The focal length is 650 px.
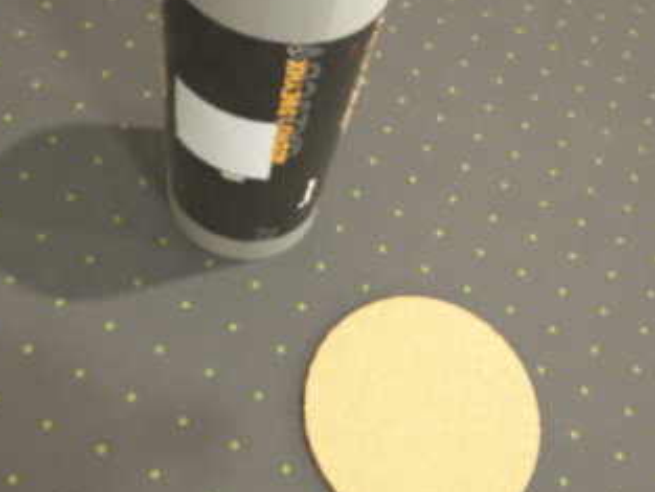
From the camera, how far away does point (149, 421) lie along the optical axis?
0.23 meters

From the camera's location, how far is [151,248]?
259 millimetres

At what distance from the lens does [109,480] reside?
0.706 ft

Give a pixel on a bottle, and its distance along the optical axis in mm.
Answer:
(266, 53), 166 mm

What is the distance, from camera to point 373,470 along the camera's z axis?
0.754 ft

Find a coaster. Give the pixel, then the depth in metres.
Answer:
[421,419], 0.242 metres

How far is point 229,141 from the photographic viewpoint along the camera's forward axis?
19.9 cm

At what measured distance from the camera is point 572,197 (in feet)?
1.03
